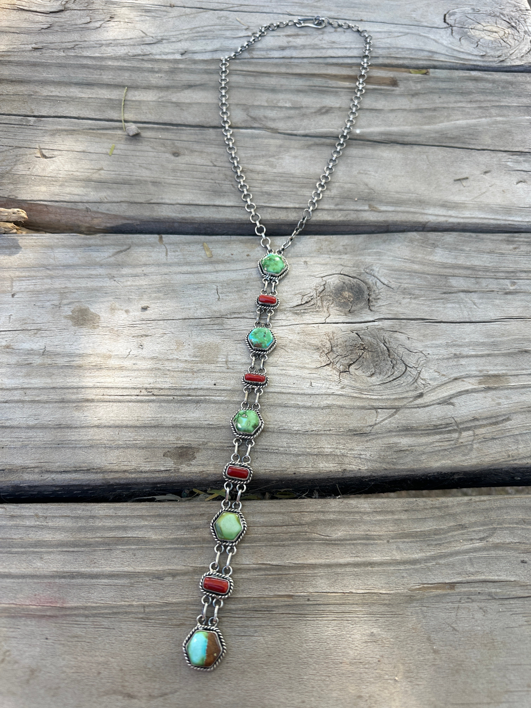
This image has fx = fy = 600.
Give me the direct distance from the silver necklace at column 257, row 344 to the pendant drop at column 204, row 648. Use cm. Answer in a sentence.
From the silver necklace at column 257, row 344 to the pendant drop at column 204, row 648 it is 14.1 centimeters.
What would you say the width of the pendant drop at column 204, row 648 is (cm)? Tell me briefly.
The pendant drop at column 204, row 648 measures 1.8 centimeters across.
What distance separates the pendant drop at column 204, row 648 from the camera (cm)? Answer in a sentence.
In camera coordinates, the pendant drop at column 204, row 648 has a depth of 24.6 centimeters.
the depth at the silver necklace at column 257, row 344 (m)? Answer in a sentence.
The depth of the silver necklace at column 257, row 344 is 0.306 meters.
